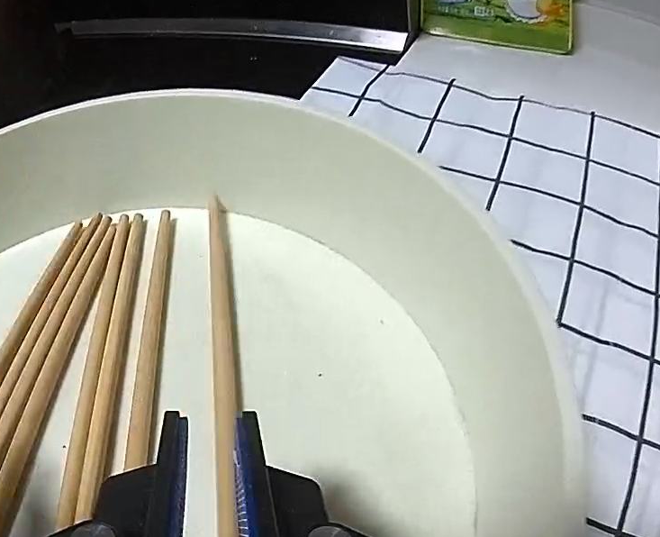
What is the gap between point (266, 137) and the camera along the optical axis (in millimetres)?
210

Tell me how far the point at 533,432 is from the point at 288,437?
0.263 feet

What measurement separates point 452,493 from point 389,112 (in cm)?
23.3

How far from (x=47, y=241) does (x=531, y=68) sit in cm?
35.4

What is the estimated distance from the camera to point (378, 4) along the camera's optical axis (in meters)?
0.40

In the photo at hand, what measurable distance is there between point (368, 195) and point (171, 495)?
132mm

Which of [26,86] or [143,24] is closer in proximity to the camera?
[26,86]

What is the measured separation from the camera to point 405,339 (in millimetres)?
192

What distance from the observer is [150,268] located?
22.2 cm

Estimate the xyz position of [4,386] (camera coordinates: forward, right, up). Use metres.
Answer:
(0.179, -0.121, -0.044)

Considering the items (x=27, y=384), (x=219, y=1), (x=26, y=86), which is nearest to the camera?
(x=27, y=384)

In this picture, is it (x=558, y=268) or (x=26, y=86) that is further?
(x=26, y=86)

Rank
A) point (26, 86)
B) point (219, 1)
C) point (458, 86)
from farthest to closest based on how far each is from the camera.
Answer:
point (219, 1) > point (458, 86) > point (26, 86)

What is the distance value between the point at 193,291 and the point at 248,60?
0.27 meters

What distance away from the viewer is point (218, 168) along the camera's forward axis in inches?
8.98

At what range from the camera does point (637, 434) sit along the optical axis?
0.611 feet

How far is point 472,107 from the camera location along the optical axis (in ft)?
1.06

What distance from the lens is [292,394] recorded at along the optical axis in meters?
0.18

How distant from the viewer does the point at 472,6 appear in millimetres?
401

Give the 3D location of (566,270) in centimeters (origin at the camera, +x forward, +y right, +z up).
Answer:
(24.2, 11.1, 0.0)

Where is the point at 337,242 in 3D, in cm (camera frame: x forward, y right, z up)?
(21.8, 0.3, 1.0)

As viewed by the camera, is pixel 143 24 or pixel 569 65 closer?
pixel 569 65

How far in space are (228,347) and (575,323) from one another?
0.482ft
